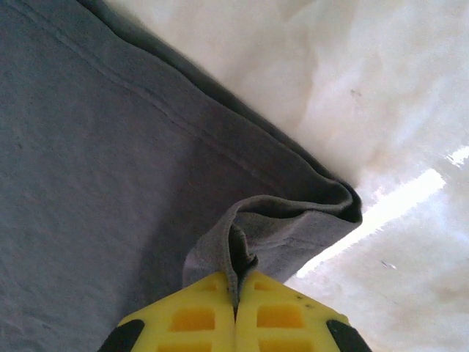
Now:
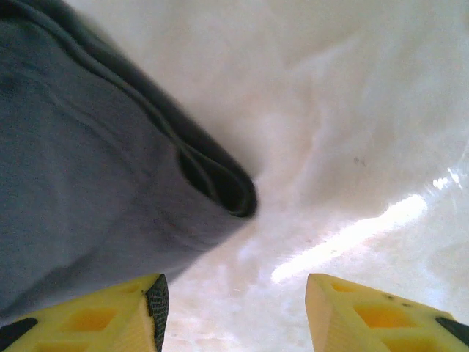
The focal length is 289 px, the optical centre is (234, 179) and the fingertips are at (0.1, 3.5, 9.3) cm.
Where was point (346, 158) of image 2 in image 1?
[345, 92]
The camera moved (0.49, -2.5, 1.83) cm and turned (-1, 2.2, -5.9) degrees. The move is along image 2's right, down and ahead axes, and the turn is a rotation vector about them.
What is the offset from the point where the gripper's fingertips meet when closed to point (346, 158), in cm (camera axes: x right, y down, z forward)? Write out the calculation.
Match in image 1: (345, 92)
Lens distortion: small
With the camera's turn undone = (345, 92) rotated by (1, -2.2, 5.9) degrees = (341, 99)
Disparity in y = 99 - 158 = -59 px
Pixels from centre = 99 - 179 = -80 px
Depth = (focal length * move down - pixels from centre * move ahead) / disparity = (289 * (-2.5) - (-80) * 1.83) / (-59) = (-722.5 - (-146.4)) / (-59) = -576.1 / (-59) = 9.8 cm
Right of the camera = (x - centre x) * depth / focal length = (346 - 234) * 9.8 / 289 = 3.8 cm
Down from the camera = (y - centre y) * depth / focal length = (158 - 179) * 9.8 / 289 = -0.7 cm
Offset = (right, down, depth) - fingertips = (3.8, -0.7, 9.8) - (0.1, 3.5, 9.3) = (3.7, -4.2, 0.5) cm
Between the fingers? no
